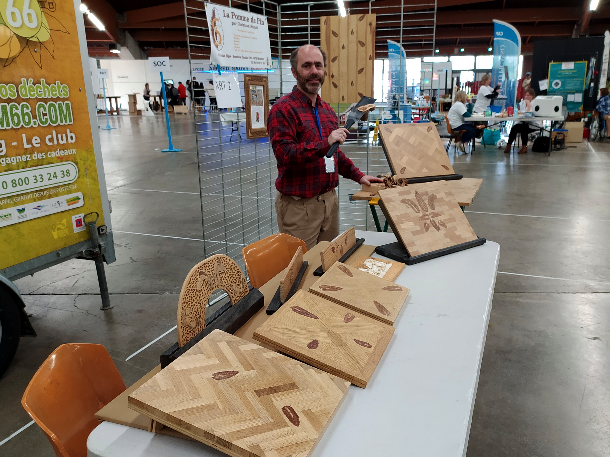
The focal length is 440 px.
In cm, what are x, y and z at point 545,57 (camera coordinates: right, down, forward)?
(683, -485, 1237)

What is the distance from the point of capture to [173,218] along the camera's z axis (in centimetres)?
517

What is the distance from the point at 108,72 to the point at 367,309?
20.0 metres

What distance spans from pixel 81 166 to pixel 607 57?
49.9 feet

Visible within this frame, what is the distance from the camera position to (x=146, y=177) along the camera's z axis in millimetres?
7413

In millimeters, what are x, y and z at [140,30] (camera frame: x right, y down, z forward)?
(-8733, -10559, 24092)

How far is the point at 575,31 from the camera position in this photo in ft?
63.8

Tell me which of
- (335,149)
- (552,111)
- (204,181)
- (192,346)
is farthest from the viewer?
(552,111)

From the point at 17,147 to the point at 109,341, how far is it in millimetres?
1168

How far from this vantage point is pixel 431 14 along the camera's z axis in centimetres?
1867

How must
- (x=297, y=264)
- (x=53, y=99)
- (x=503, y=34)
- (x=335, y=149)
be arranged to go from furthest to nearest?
1. (x=503, y=34)
2. (x=53, y=99)
3. (x=335, y=149)
4. (x=297, y=264)

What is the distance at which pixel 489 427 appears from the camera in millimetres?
1898

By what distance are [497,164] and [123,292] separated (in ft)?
23.5

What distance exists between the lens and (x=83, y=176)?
8.49 ft

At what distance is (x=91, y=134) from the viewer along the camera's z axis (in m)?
2.61

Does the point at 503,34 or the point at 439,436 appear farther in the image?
the point at 503,34

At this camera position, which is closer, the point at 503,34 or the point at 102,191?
the point at 102,191

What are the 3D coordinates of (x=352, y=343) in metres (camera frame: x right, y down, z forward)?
(0.12, 0.29, 1.10)

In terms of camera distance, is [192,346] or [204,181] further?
[204,181]

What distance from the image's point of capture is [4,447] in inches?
73.1

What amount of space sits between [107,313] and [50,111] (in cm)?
133

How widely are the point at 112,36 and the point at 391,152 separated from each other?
23.0m

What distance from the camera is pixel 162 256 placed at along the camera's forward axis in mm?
4010
